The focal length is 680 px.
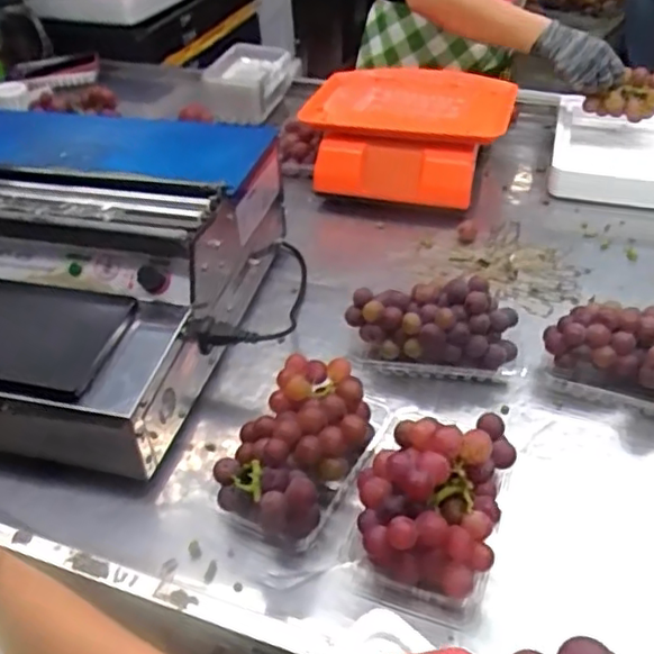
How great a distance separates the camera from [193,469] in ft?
2.275

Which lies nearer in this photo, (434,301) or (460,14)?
(434,301)

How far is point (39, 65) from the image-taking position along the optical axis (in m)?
1.701

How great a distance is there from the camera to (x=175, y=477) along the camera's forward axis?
68.4 centimetres

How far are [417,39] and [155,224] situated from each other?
95.2cm

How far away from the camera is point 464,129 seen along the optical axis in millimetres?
1001

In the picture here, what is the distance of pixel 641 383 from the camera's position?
0.674 m

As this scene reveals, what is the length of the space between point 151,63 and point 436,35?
29.79 inches

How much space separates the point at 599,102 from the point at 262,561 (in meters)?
0.985

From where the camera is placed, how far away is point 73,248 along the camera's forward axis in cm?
74.1

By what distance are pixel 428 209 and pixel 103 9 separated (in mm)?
1193

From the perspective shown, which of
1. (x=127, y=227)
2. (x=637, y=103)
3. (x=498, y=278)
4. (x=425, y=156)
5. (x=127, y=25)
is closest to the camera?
(x=127, y=227)

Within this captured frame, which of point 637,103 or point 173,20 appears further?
point 173,20

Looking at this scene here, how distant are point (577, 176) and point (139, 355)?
735 millimetres

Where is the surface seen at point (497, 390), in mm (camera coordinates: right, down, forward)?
(183, 68, 732)

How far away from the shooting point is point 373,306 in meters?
0.762

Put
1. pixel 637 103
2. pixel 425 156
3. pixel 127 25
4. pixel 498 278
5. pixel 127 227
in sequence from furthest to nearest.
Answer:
pixel 127 25
pixel 637 103
pixel 425 156
pixel 498 278
pixel 127 227

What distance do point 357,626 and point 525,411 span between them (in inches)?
12.61

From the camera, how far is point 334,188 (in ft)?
3.645

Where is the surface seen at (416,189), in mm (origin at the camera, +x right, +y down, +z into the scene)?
(141, -217, 1074)

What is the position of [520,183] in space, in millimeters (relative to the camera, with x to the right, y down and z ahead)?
(323, -238, 1131)

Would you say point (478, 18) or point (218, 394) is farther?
point (478, 18)

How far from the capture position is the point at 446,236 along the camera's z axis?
1010 mm
